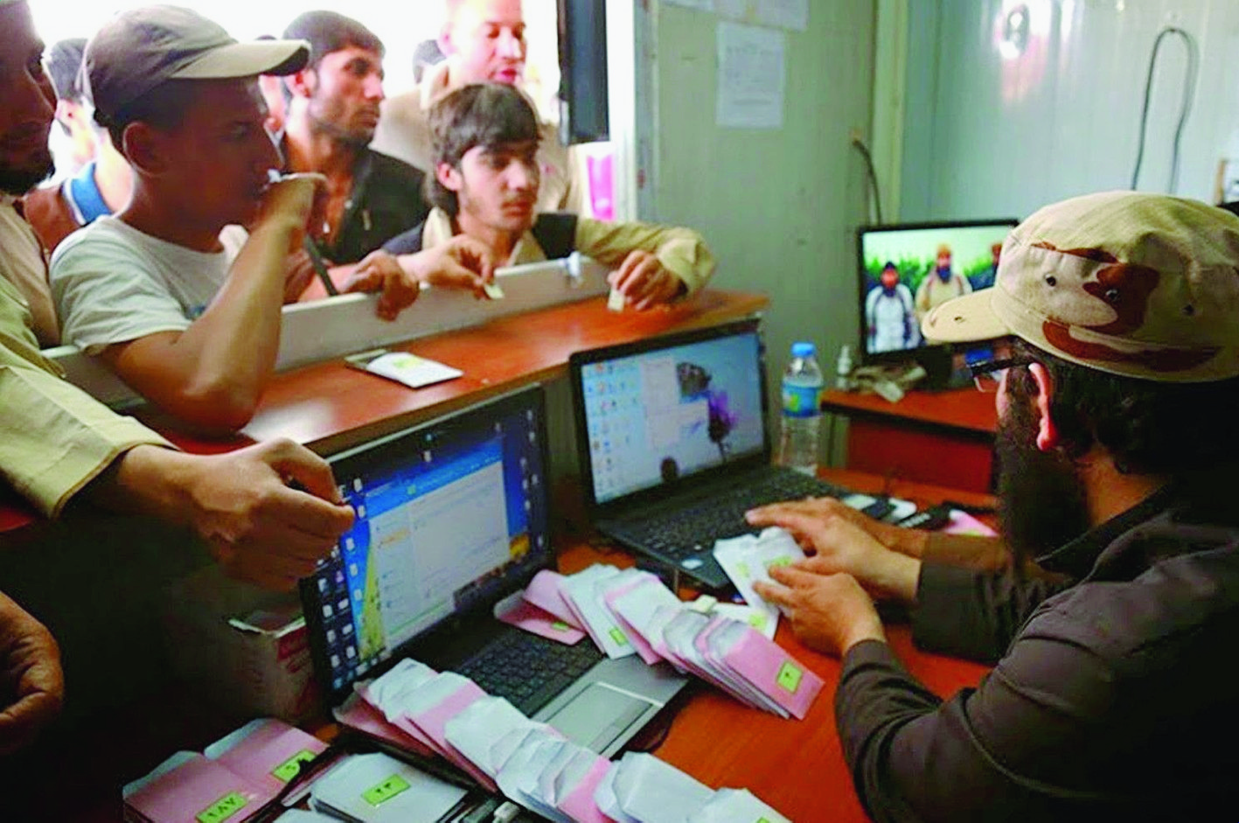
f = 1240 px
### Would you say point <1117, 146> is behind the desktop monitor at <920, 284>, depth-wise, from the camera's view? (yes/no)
yes

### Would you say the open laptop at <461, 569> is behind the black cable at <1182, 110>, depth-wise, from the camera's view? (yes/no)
no

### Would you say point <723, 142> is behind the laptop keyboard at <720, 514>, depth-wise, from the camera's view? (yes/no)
yes

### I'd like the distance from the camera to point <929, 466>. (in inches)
Around 85.7 in.

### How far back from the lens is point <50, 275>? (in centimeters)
It's roughly 139.1 cm from the lens.

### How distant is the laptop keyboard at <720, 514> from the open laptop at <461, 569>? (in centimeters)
It comes to 44.0 cm.

